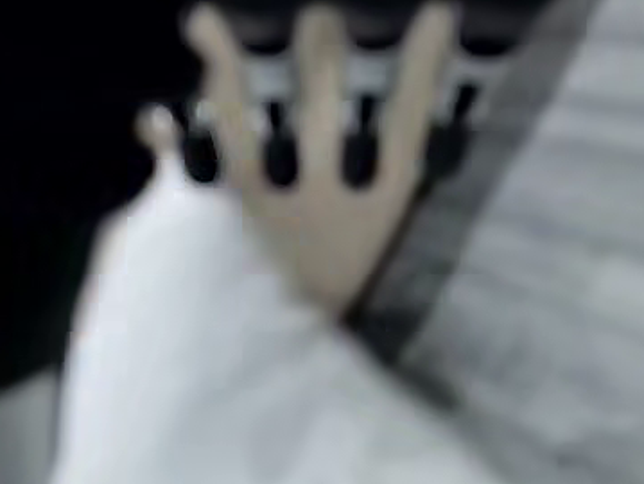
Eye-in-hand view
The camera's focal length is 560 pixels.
Input: Relative to the camera, is pixel (4, 370) farther off than pixel (182, 126)? Answer in JSON.
Output: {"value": false}
Input: Can you tell me whether pixel (6, 465) or pixel (282, 42) is closer to the camera? Answer in JSON.
Output: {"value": "pixel (6, 465)"}
Input: am i right that pixel (350, 133) is further from camera than pixel (521, 34)
Answer in JSON.
Output: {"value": true}
Input: Give the depth of pixel (22, 346) relative to the camera. Give it in centimetres. Answer in JSON.
Output: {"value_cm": 9.4}
